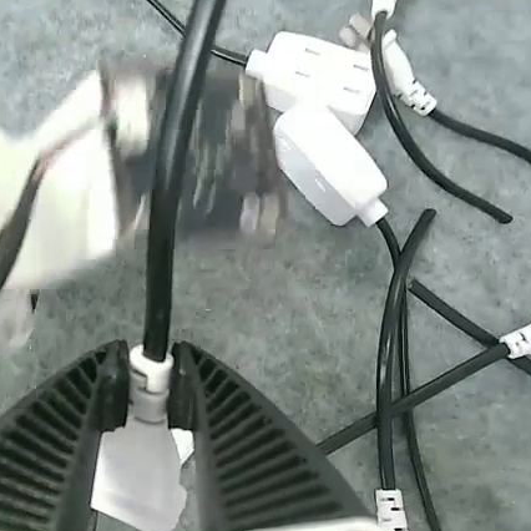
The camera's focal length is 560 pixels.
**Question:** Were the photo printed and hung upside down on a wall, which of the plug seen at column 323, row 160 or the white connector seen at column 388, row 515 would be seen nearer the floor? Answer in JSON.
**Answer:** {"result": "the plug"}

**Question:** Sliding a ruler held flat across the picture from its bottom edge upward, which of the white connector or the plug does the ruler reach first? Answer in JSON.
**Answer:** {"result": "the white connector"}

